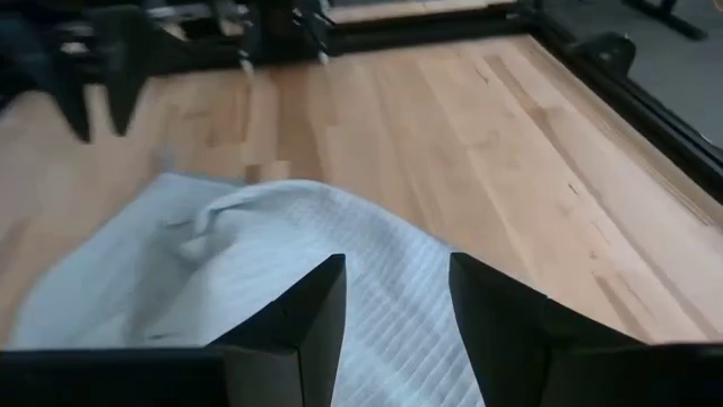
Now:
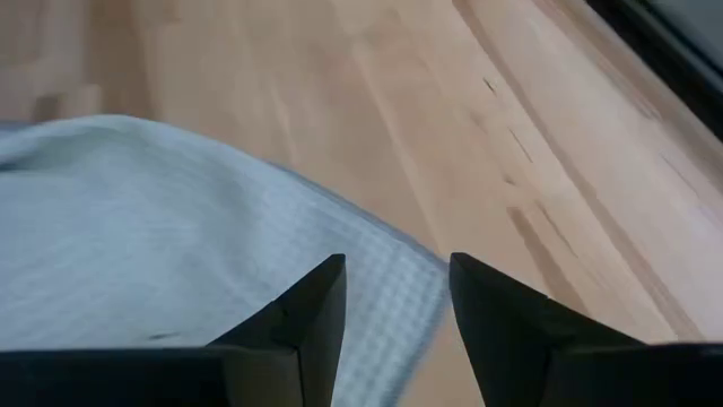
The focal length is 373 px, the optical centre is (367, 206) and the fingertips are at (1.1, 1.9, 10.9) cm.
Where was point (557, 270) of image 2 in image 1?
[637, 323]
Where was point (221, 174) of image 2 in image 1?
[382, 228]
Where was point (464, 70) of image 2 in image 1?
[553, 177]
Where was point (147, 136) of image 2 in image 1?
[331, 196]
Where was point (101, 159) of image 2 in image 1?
[299, 211]
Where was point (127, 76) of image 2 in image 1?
[306, 156]
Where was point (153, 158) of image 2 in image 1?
[334, 213]
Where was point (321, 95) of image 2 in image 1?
[447, 184]
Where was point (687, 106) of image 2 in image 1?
out of view
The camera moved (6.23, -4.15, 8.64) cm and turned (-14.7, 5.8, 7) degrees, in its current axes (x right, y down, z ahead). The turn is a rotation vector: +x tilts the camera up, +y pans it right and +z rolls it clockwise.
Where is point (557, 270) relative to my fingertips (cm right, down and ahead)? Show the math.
Match in image 1: (637, 323)
Lens distortion: small
Without the rotation = (637, 323) rotated by (14.7, -5.8, -7) degrees = (581, 192)
Disparity in y = 192 - 270 = -78 px
Pixels from centre = 192 - 206 = -14 px
Depth = (focal length * move down - pixels from centre * move ahead) / disparity = (373 * (-4.15) - (-14) * 8.64) / (-78) = (-1547.95 - (-120.96)) / (-78) = -1426.99 / (-78) = 18.3 cm
Right of the camera = (x - centre x) * depth / focal length = (557 - 367) * 18.3 / 373 = 9.3 cm
Down from the camera = (y - centre y) * depth / focal length = (270 - 206) * 18.3 / 373 = 3.1 cm
From the fingertips = (right, down, depth) - fingertips = (9.3, 3.1, 18.3) - (1.1, 1.9, 10.9) = (8.2, 1.2, 7.4) cm
Between the fingers? no
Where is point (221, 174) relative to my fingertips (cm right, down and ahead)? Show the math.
Match in image 1: (382, 228)
Lens distortion: small
Without the rotation = (382, 228) rotated by (14.7, -5.8, -7) degrees = (341, 132)
Disparity in x = 341 - 221 = 120 px
Pixels from centre = 341 - 367 = -26 px
Depth = (focal length * move right - pixels from centre * move ahead) / disparity = (373 * 6.23 - (-26) * 8.64) / 120 = (2323.79 - (-224.64)) / 120 = 2548.43 / 120 = 21.2 cm
Right of the camera = (x - centre x) * depth / focal length = (221 - 367) * 21.2 / 373 = -8.3 cm
Down from the camera = (y - centre y) * depth / focal length = (174 - 206) * 21.2 / 373 = -1.8 cm
From the fingertips = (right, down, depth) - fingertips = (-8.3, -1.8, 21.2) - (1.1, 1.9, 10.9) = (-9.4, -3.7, 10.3) cm
Between the fingers? no
